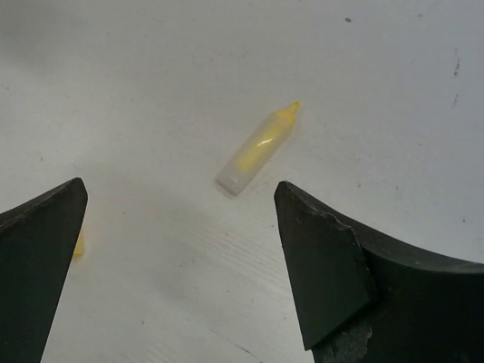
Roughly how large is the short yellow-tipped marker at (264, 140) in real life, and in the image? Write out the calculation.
Actual size ≈ 10.5 cm
Endpoints: (224, 189), (297, 102)
Size in the image = √((297 − 224)² + (189 − 102)²) = 114 px
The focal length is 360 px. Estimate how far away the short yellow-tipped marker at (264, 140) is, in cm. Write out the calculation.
Depth = focal length × actual size ÷ size in the image = 360 × 10.5 ÷ 114 = 33.2 cm
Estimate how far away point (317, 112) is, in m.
0.327
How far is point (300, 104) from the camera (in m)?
0.331
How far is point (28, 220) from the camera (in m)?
0.100
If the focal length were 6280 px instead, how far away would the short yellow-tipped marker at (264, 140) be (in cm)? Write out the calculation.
Depth = focal length × actual size ÷ size in the image = 6280 × 10.5 ÷ 114 = 578.4 cm
